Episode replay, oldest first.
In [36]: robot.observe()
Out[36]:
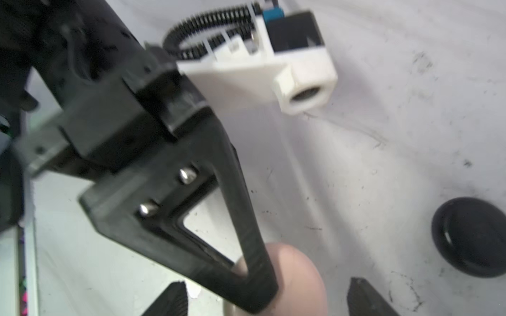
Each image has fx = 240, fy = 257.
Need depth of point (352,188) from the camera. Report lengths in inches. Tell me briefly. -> Maybe 7.6 inches.
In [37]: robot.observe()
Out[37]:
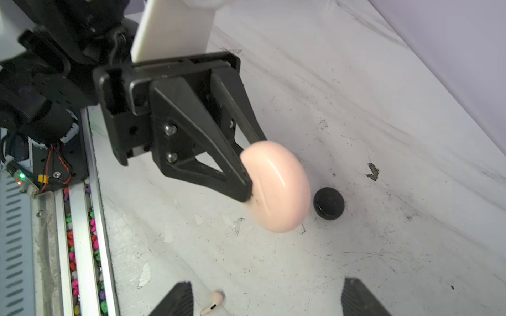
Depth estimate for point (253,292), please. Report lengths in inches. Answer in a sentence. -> Its depth is about 13.2 inches.
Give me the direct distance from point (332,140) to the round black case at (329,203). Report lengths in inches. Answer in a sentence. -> The distance is about 4.9 inches.
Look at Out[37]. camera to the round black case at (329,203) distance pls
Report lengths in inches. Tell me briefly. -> Around 14.7 inches.
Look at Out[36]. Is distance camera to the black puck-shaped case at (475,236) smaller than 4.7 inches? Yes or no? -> No.
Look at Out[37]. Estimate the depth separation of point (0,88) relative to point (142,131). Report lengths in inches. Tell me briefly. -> 5.1 inches more distance.
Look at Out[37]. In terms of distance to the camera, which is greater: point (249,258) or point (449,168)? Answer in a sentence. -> It's point (449,168).
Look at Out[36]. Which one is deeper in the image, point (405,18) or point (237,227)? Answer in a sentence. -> Point (405,18) sits farther back.
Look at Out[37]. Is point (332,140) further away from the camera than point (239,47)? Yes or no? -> No.
